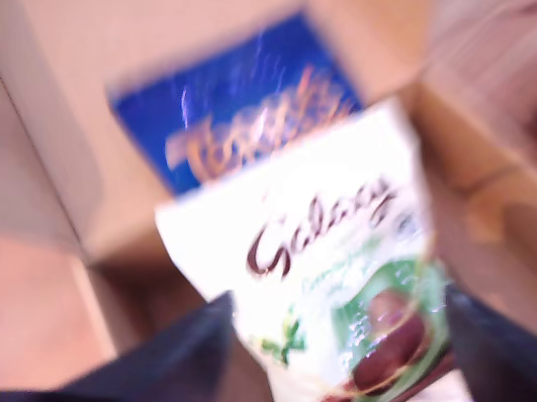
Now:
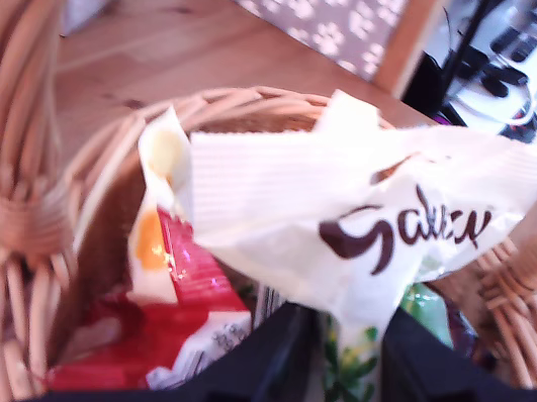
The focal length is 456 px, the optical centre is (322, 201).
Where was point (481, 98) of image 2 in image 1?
out of view
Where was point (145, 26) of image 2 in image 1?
out of view
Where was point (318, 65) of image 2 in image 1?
out of view
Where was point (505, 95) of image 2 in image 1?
out of view
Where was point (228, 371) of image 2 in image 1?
on the gripper
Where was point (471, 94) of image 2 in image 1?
out of view
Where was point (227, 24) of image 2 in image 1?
out of view
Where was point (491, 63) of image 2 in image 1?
out of view
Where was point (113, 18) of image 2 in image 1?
out of view
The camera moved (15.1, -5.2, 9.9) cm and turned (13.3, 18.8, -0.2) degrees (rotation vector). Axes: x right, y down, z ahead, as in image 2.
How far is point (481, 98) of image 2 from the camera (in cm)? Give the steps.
Match in image 1: out of view, so can't triangulate
Depth: about 120.0 cm
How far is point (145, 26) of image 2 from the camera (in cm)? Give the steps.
Match in image 1: out of view, so can't triangulate
Depth: about 45.3 cm
